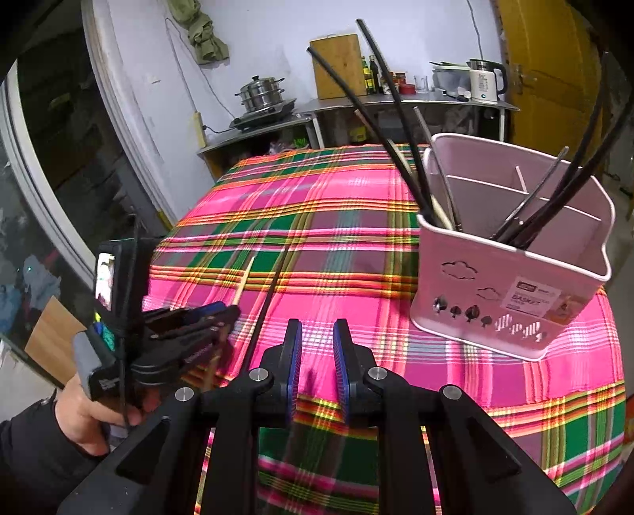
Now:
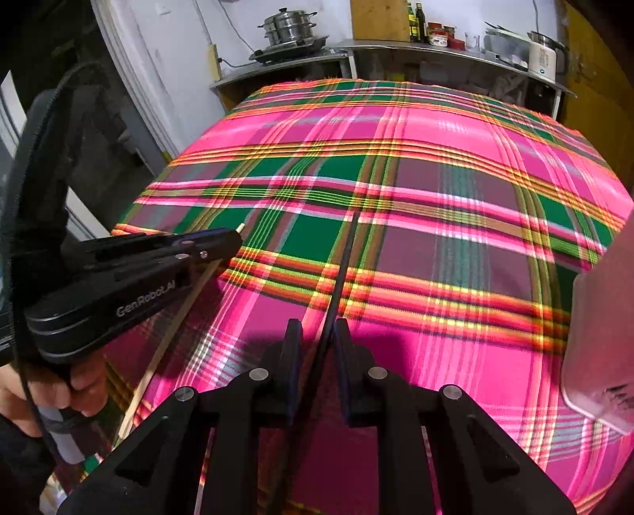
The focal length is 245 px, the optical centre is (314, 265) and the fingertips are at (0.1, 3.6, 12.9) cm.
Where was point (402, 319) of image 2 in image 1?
[303, 291]
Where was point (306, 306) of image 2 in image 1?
[259, 291]
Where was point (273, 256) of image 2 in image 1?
[245, 272]
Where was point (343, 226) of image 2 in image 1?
[280, 254]
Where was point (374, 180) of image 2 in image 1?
[299, 227]
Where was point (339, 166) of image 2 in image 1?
[282, 222]
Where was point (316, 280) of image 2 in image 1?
[264, 280]
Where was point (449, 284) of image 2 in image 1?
[329, 272]
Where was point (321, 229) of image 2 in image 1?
[269, 257]
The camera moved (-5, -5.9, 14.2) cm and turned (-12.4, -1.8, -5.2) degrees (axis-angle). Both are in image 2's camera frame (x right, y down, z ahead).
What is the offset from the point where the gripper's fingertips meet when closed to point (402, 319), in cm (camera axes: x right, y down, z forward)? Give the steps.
In image 1: (303, 291)
Lens distortion: too large to triangulate
Depth by eye ~ 12.0 cm
Right of the camera ~ 4.6 cm
Down from the camera ~ 2.8 cm
Offset = (right, down, depth) - fingertips = (4.6, 2.8, 12.0) - (0.1, 3.6, 12.9) = (4.5, -0.8, -0.9) cm
Would the fingertips close on that exact spot? maybe
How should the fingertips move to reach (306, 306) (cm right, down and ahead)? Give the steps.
In image 1: (259, 291)
Lens distortion: small
With the camera's turn undone = (259, 291) rotated by (12.4, 1.8, 5.2) degrees = (267, 233)
Parallax in y = 233 - 306 = -73 px
Pixels from centre = 233 - 265 = -32 px
Depth = (focal length * move down - pixels from centre * move ahead) / parallax = (245 * (-5.9) - (-32) * 14.2) / (-73) = (-1445.5 - (-454.4)) / (-73) = -991.1 / (-73) = 13.6 cm
Right of the camera = (x - centre x) * depth / focal length = (306 - 314) * 13.6 / 245 = -0.4 cm
Down from the camera = (y - centre y) * depth / focal length = (306 - 265) * 13.6 / 245 = 2.3 cm
Offset = (right, down, depth) - fingertips = (-0.4, 2.3, 13.6) - (0.1, 3.6, 12.9) = (-0.5, -1.3, 0.7) cm
Would the fingertips close on that exact spot? maybe
